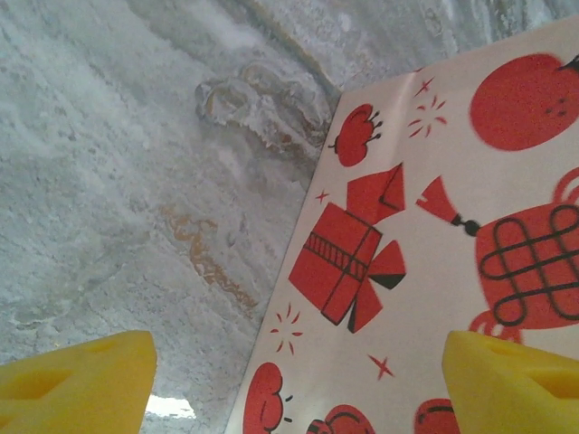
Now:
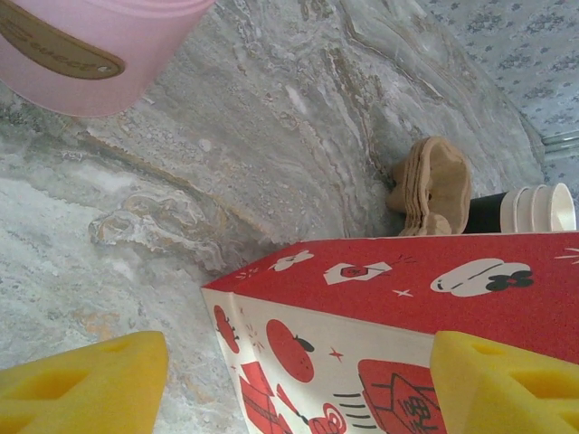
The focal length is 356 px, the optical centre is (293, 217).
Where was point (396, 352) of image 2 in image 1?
out of view
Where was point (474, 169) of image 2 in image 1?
out of view
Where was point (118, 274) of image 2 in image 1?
[223, 168]
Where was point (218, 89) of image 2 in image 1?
out of view
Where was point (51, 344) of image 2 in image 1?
[129, 247]
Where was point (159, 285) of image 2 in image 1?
[269, 196]
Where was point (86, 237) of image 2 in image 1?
[190, 104]
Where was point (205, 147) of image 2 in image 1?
[344, 25]
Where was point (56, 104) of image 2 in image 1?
out of view
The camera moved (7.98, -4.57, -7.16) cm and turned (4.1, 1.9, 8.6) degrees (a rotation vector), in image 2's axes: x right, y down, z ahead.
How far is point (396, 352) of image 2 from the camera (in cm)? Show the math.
Same point in image 1: out of view, so can't triangulate
Depth by eye: about 14.2 cm
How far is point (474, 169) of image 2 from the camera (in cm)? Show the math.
Same point in image 1: out of view, so can't triangulate
Depth by eye: about 57.7 cm
